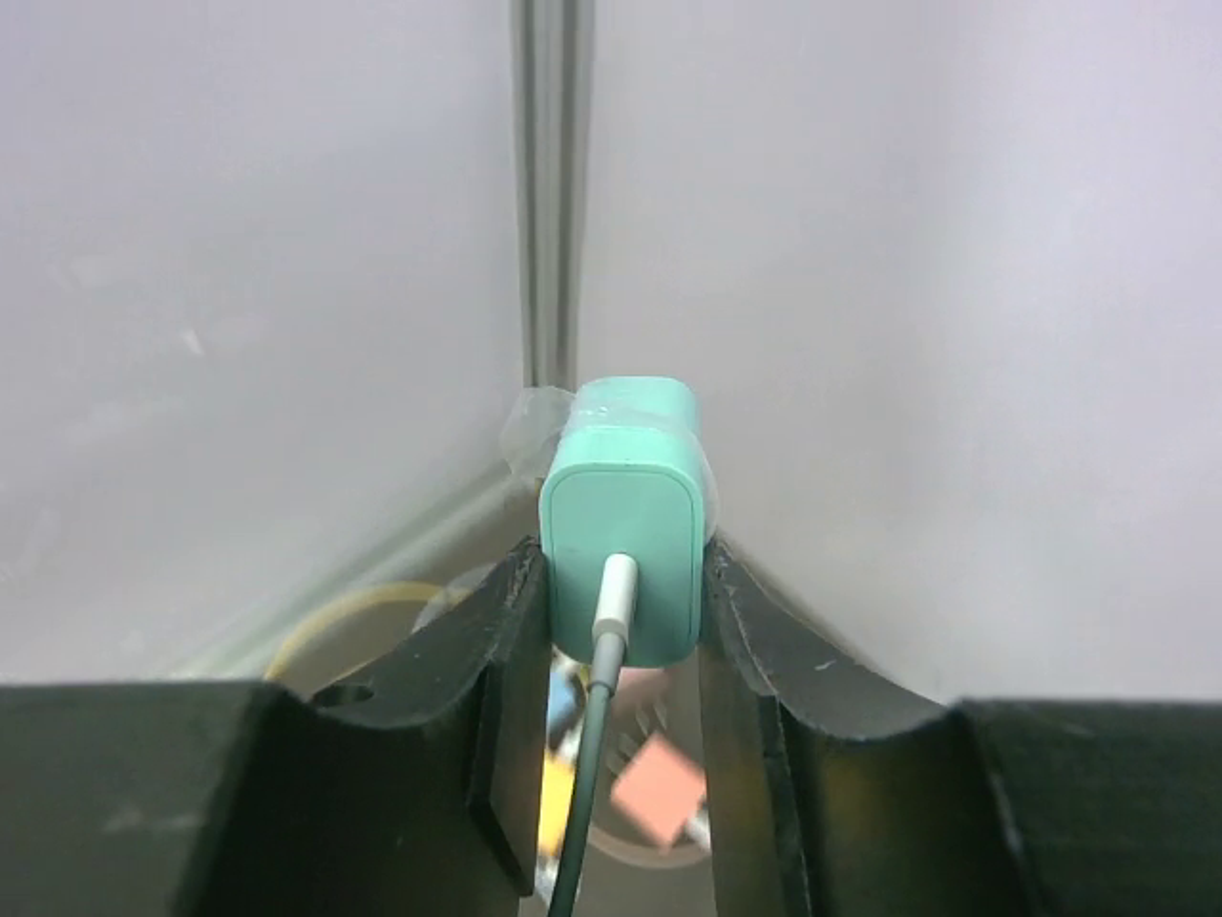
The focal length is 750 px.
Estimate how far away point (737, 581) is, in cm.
11.7
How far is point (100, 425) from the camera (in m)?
0.365
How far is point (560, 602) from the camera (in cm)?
13.1
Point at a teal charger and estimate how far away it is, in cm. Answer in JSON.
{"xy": [631, 472], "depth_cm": 12.3}
